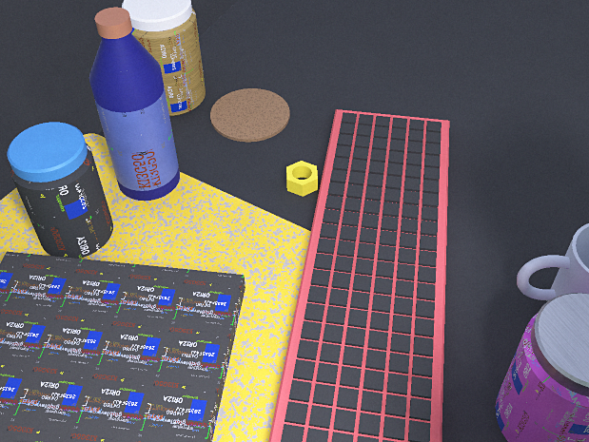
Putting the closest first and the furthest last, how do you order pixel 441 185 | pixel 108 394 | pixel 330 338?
pixel 108 394
pixel 330 338
pixel 441 185

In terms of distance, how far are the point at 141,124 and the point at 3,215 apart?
7.36 inches

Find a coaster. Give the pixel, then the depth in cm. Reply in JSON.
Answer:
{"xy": [249, 115], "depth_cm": 80.6}

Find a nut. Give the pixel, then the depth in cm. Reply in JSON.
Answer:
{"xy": [302, 172], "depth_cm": 73.7}

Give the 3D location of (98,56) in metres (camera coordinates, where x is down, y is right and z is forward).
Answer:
(-0.147, -0.175, 0.613)

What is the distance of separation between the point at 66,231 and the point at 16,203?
12.2cm

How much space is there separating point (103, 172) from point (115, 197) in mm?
42

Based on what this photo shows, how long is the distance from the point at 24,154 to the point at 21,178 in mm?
21

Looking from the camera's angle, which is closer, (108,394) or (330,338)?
(108,394)

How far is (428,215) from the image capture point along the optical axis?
680 mm

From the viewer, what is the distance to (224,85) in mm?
851

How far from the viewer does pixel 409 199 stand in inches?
27.35

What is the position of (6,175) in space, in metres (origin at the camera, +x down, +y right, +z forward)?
(-0.111, -0.701, 1.675)

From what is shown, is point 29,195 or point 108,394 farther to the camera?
point 29,195

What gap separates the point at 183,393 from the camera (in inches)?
21.68

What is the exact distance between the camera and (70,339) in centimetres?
58.4

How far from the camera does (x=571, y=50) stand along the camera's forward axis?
892 mm

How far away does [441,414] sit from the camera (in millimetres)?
547

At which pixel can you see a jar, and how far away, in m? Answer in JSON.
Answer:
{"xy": [61, 189], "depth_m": 0.595}

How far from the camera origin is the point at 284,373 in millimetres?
570
